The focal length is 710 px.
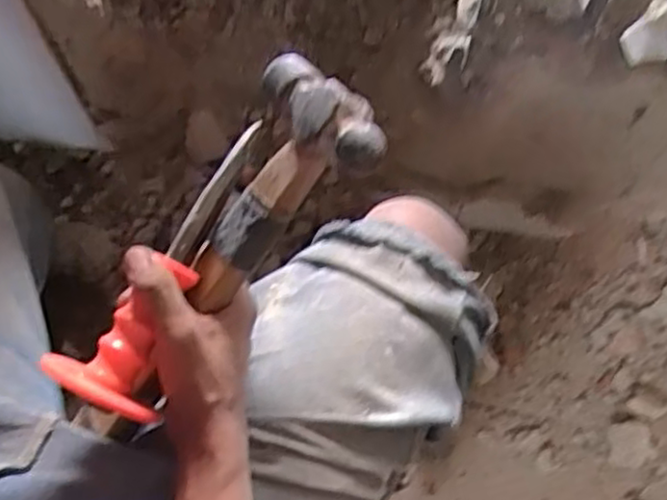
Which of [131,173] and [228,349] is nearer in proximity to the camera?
[228,349]

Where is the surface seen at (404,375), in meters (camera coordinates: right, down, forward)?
(0.051, 0.089, 0.500)

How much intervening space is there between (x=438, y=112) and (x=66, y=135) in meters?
0.404

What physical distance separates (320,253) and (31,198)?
34.7 centimetres

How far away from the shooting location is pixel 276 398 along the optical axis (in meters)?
0.478

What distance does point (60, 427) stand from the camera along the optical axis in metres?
0.475

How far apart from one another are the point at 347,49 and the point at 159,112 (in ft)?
0.680

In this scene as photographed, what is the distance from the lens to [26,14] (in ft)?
2.052

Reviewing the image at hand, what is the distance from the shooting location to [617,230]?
2.496 feet

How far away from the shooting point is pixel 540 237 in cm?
78.3

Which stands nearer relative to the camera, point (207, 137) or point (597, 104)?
point (597, 104)

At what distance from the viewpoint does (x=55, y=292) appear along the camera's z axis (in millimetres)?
776

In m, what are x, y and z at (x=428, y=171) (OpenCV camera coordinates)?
(0.100, -0.082, 0.742)

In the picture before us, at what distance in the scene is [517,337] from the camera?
2.521ft

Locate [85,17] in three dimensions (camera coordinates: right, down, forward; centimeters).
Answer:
(-22.8, -21.4, 67.7)

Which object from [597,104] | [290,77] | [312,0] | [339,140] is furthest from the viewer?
[312,0]

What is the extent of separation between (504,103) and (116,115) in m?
0.406

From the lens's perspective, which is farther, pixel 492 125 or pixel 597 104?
pixel 492 125

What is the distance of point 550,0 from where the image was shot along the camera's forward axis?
1.803 ft

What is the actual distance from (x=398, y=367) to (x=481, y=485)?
0.288 metres

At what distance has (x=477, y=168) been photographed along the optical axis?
28.09 inches

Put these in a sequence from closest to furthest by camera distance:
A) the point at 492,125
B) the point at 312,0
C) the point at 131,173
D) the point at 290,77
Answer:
the point at 290,77, the point at 492,125, the point at 312,0, the point at 131,173

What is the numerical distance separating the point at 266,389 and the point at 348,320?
0.076 meters
